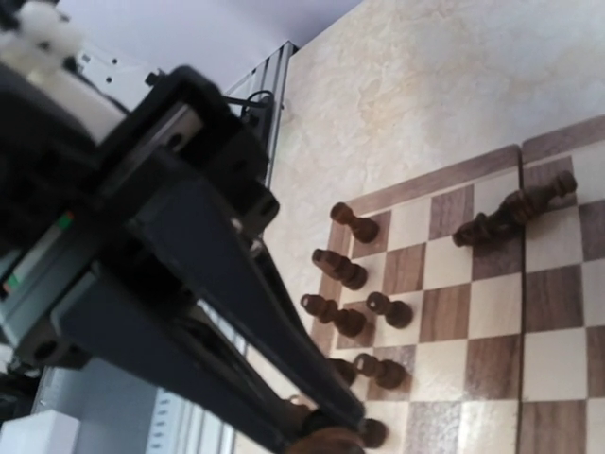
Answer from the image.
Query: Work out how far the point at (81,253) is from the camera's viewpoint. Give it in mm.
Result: That's 119 mm.
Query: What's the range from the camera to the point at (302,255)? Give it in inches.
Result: Somewhere near 15.8 in.
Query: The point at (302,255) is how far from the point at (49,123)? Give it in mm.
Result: I'd say 331 mm.
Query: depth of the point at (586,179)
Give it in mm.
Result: Maybe 215 mm.
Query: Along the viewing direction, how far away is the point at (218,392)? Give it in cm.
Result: The point at (218,392) sits about 11.4 cm away.
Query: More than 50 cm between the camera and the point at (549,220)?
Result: No.
